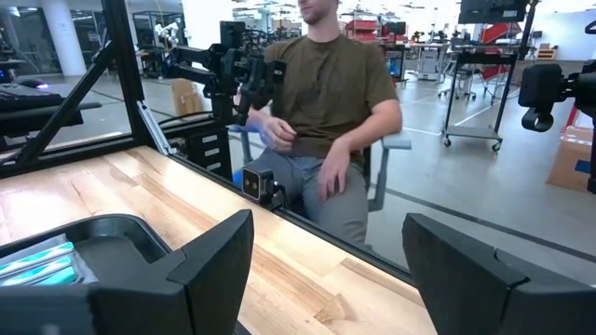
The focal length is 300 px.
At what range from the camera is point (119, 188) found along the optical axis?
52.7 cm

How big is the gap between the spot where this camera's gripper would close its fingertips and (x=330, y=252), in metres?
0.267

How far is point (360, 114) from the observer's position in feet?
2.813

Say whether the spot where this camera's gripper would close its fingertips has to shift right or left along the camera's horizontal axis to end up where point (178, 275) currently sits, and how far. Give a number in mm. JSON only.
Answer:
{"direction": "left", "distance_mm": 35}

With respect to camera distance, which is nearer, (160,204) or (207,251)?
(207,251)

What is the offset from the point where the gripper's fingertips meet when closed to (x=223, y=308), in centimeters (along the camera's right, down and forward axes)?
(-3.0, 1.7, -3.2)

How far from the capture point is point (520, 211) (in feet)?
5.891

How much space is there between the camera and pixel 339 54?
82.7 centimetres

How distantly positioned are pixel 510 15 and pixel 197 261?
4400mm

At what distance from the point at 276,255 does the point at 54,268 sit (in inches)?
9.18

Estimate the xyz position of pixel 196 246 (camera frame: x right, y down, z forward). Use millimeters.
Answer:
(-26, 19, 76)

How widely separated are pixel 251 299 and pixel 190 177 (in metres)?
0.335

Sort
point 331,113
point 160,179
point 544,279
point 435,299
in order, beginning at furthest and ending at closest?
point 331,113 > point 160,179 > point 435,299 > point 544,279

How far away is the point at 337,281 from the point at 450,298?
0.839ft

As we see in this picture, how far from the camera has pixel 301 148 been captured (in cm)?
89.3

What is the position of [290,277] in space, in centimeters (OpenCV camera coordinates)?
(-1.1, 11.5, 32.4)

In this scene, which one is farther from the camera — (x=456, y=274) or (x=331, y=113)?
(x=331, y=113)

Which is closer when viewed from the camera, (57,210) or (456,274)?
(456,274)

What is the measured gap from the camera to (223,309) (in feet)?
0.251

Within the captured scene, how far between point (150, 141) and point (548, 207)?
2.218 m

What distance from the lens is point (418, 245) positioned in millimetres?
93

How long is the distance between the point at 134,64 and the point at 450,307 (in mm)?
793

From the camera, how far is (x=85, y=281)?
0.303m

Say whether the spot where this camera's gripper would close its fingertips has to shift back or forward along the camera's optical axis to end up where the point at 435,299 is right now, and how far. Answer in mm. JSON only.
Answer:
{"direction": "back", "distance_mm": 25}

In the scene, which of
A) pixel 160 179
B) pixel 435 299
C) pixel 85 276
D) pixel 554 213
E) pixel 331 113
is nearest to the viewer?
pixel 435 299

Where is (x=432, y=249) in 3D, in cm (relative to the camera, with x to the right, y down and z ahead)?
(3.7, 2.2, 8.5)

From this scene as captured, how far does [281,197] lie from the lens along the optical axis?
1.557 ft
